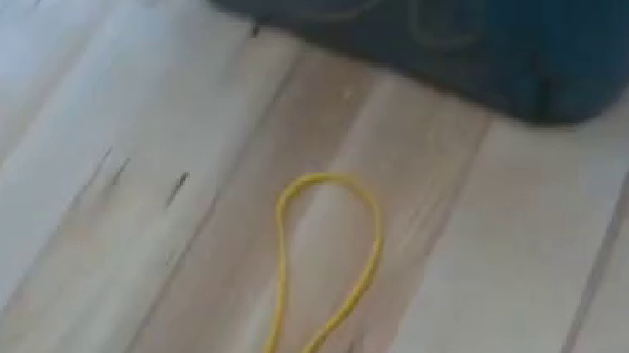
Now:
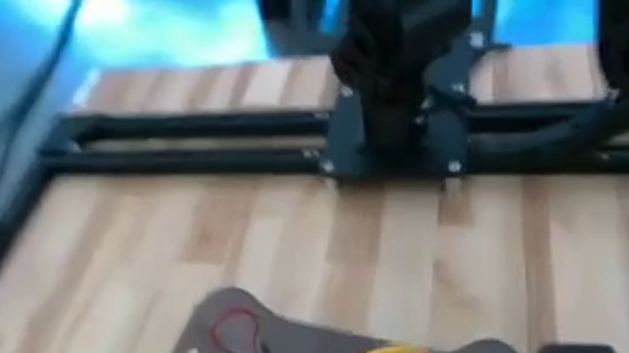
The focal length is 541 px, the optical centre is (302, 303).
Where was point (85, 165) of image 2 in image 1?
out of view
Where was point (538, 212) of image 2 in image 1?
out of view
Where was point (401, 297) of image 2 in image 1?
out of view
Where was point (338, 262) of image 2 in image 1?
out of view
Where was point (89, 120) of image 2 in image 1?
out of view
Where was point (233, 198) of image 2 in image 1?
out of view
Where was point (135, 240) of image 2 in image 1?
out of view
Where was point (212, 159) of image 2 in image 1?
out of view
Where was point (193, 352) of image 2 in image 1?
out of view
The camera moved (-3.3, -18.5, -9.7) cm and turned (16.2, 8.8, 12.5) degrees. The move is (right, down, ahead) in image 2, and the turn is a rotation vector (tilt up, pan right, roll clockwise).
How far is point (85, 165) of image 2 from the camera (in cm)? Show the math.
In image 1: out of view, so can't triangulate
Depth: about 56.2 cm
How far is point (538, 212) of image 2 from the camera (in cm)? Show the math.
In image 1: out of view, so can't triangulate
Depth: about 43.4 cm
